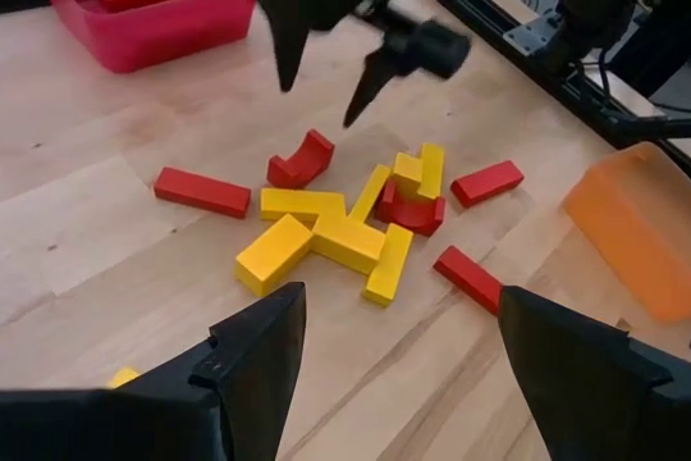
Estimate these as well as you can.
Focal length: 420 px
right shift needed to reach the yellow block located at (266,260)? nope
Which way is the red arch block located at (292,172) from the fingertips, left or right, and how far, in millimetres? left 76 millimetres
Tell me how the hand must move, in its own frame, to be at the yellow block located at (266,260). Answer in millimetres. left 85 millimetres; down 72 millimetres; forward 196 millimetres
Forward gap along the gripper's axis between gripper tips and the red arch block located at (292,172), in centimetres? 28.0 centimetres
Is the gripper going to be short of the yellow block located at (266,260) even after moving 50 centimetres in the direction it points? nope
